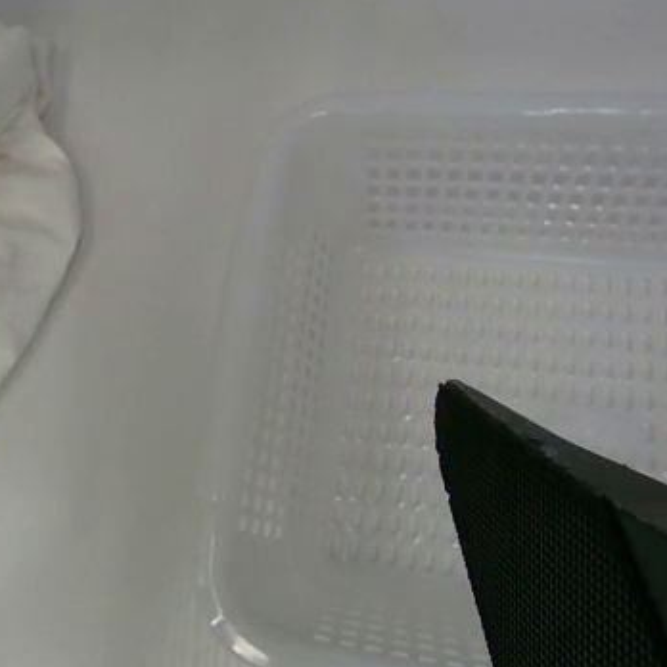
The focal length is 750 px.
can see the perforated basket:
YES.
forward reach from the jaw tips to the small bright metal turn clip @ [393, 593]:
Small bright metal turn clip not visible.
